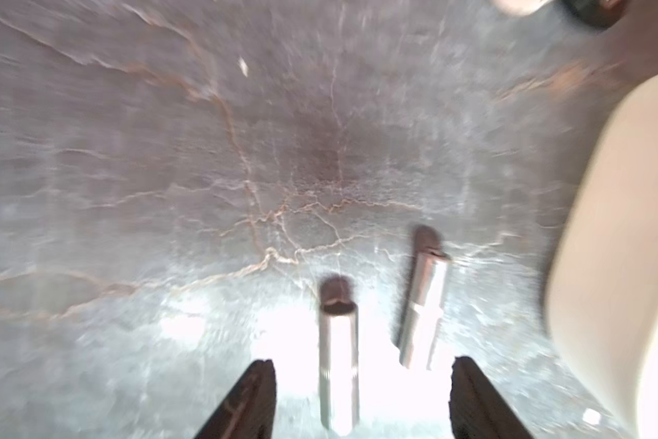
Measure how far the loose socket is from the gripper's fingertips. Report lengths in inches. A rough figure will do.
2
